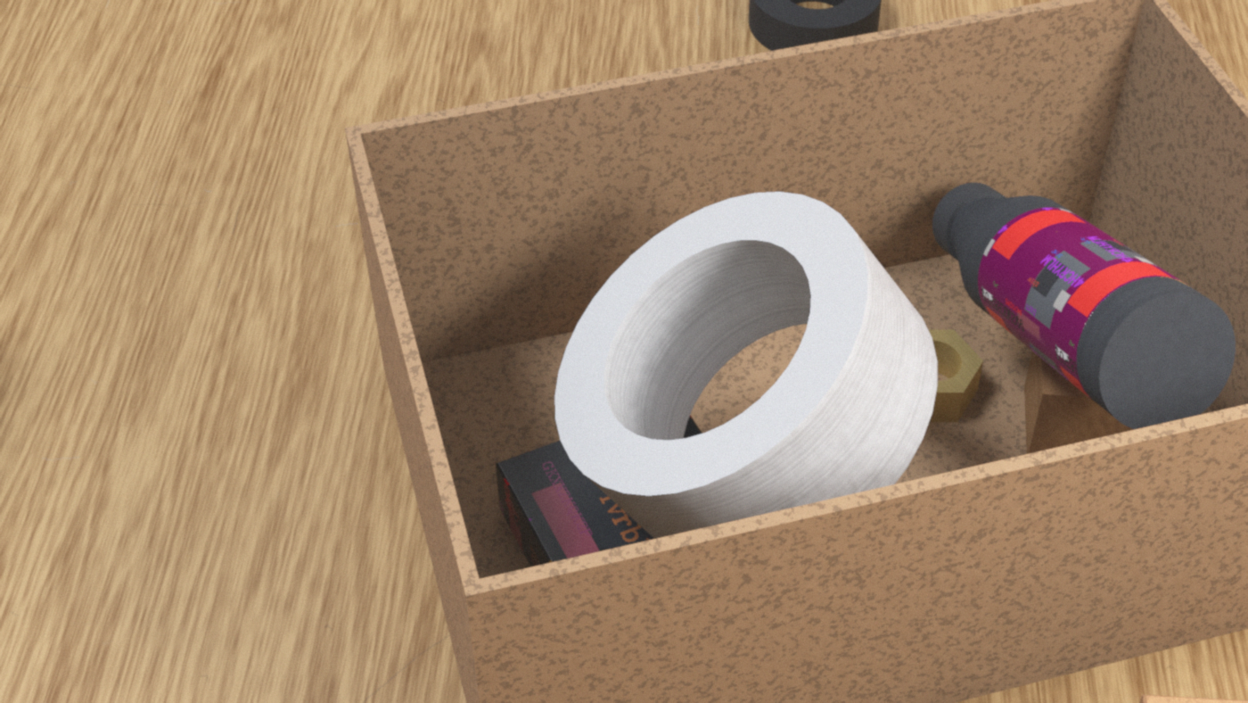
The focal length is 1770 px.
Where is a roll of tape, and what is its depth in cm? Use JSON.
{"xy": [705, 318], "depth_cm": 60.2}
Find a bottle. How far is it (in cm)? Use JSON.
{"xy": [1088, 304], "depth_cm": 55.7}
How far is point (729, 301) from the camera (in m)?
0.599
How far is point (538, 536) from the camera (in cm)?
59.2
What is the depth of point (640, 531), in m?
0.593
